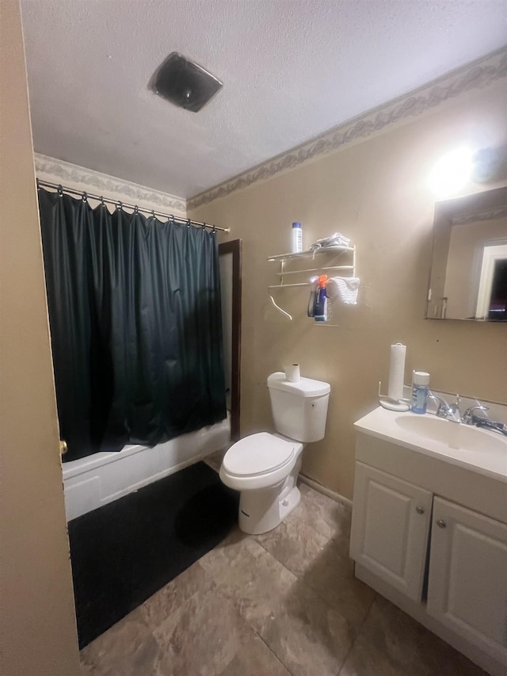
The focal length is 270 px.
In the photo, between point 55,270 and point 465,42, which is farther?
point 55,270

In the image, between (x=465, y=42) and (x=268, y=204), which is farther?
(x=268, y=204)

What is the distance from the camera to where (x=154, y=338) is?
1.91 m

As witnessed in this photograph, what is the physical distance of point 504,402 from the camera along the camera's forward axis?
1113 mm

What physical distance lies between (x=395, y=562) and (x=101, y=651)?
1.17 metres

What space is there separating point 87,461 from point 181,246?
1.58 meters

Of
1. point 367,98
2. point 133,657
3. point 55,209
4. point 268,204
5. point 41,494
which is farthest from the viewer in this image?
point 268,204

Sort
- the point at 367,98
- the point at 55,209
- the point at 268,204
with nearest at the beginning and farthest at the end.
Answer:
the point at 367,98
the point at 55,209
the point at 268,204

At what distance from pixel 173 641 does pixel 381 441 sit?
3.66 ft

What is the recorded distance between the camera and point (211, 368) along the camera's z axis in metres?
2.22

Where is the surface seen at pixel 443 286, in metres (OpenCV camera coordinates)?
(0.88, -0.24, 1.23)

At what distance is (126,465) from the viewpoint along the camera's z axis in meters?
1.79

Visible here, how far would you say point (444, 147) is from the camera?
46.9 inches

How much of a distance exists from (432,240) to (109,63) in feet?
5.24

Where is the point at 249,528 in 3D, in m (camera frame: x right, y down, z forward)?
(-0.02, 1.07, 1.48)

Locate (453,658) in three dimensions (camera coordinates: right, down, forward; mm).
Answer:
(733, 1176, 973)

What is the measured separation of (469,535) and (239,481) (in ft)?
2.98

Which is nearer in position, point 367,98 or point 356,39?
point 356,39

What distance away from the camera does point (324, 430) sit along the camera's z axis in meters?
1.67

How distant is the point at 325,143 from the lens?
1552mm

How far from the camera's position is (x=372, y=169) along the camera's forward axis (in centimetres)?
141

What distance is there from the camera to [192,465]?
2119mm

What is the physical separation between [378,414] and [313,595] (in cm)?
85
